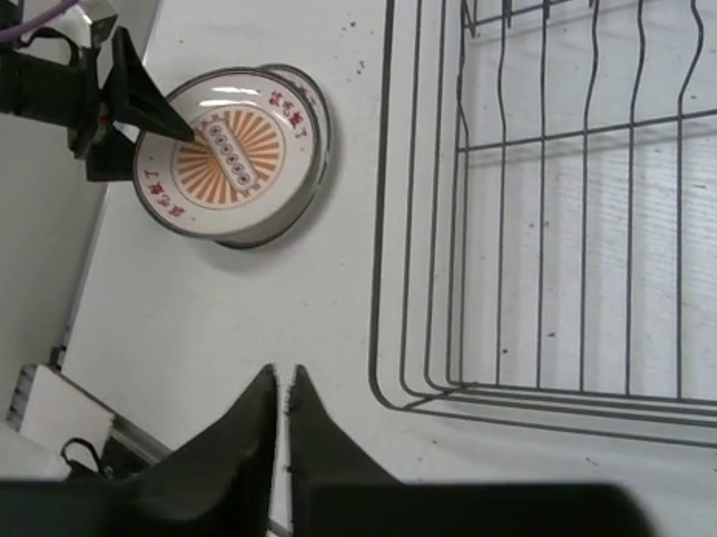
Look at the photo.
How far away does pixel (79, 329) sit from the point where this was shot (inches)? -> Roughly 31.5 in.
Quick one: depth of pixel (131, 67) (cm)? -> I'd say 56.2 cm.
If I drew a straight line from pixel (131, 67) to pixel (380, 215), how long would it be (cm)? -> Around 27.1 cm, point to point.
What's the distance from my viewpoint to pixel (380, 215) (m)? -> I'd estimate 0.574 m.
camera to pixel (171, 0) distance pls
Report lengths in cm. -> Somewhere near 79.6 cm.
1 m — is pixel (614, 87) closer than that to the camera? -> yep
